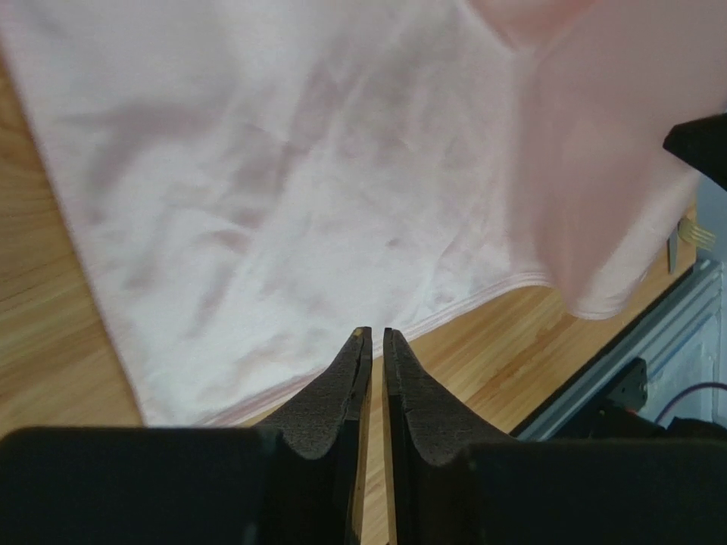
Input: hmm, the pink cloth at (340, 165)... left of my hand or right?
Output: left
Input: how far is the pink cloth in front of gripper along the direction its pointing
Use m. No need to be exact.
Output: 0.16
